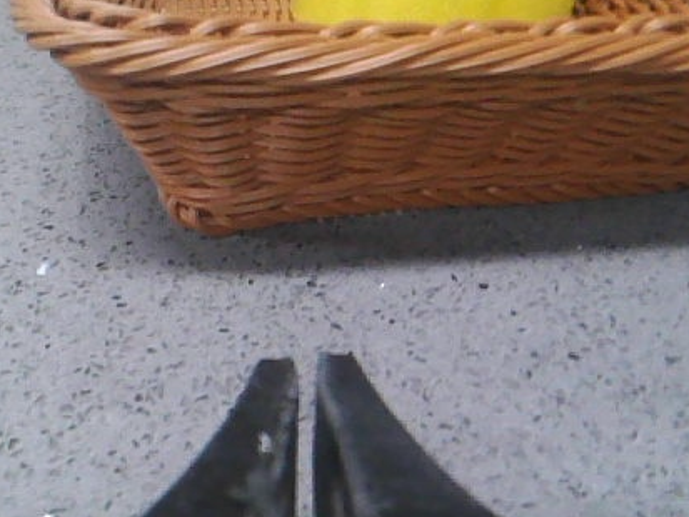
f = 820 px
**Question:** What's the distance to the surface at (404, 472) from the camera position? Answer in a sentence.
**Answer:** The camera is 0.082 m from the surface at (404, 472).

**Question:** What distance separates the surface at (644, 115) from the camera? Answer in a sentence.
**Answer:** It's about 0.219 m away.

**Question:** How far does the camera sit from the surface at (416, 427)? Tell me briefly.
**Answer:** 0.182 m from the camera.

